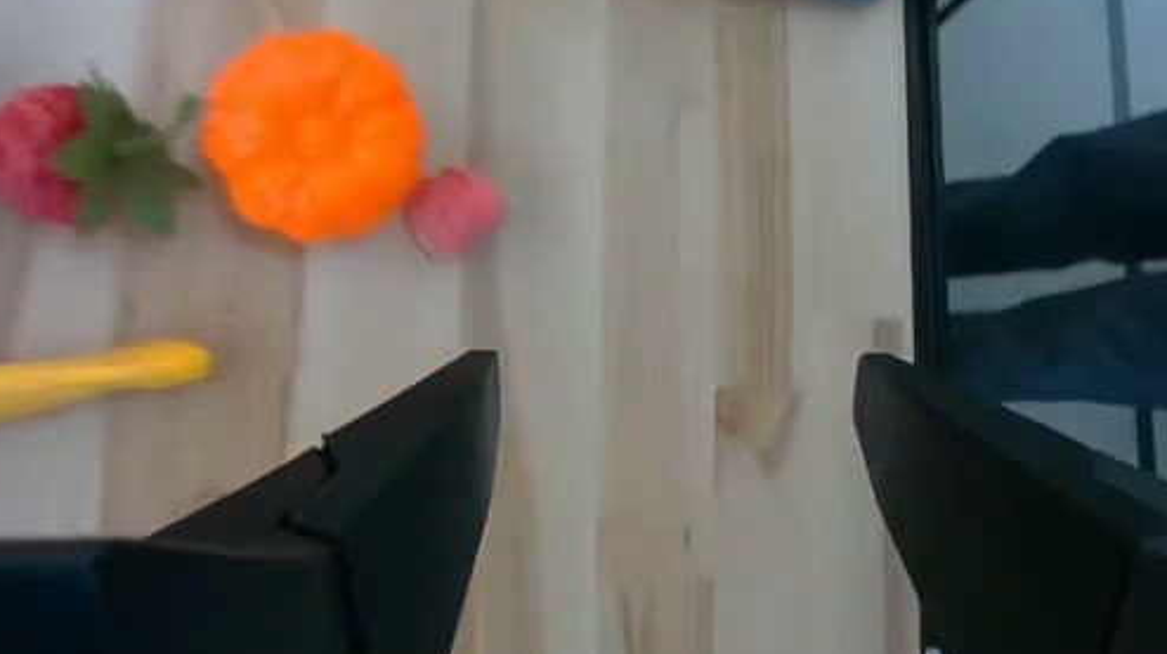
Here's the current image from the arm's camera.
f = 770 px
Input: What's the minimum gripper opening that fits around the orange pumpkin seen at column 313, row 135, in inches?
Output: Approximately 2.0 in.
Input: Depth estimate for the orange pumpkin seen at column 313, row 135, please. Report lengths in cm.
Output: Approximately 17.7 cm.
